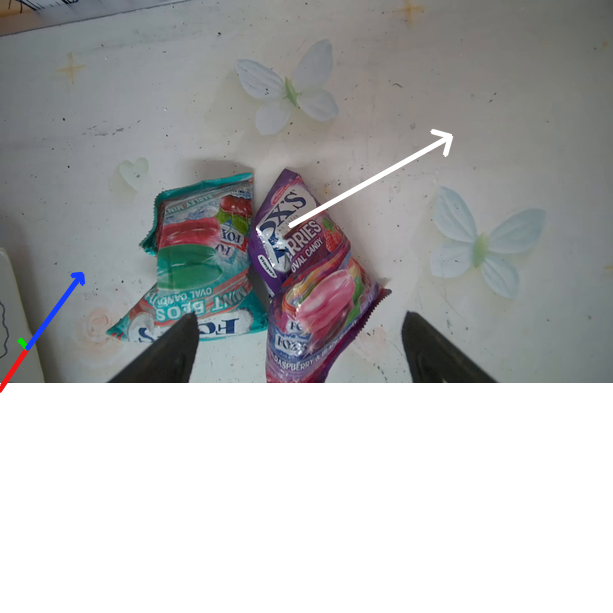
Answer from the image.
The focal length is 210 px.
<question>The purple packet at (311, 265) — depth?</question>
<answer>148 millimeters</answer>
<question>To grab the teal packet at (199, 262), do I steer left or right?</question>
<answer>left</answer>
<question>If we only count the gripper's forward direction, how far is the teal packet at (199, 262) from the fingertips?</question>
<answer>67 millimeters</answer>
